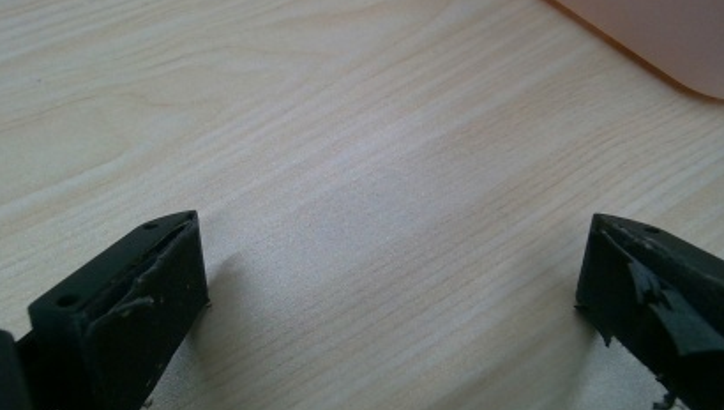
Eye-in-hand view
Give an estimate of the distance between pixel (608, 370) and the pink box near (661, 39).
10.1 centimeters
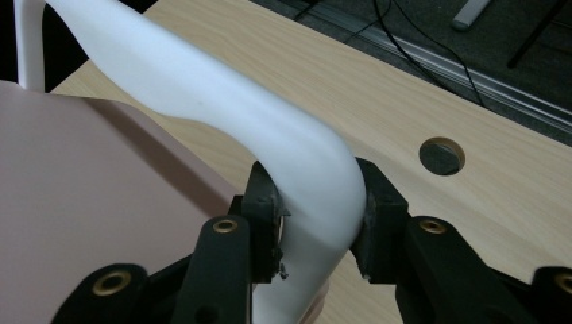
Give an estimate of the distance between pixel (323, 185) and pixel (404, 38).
133.3 centimeters
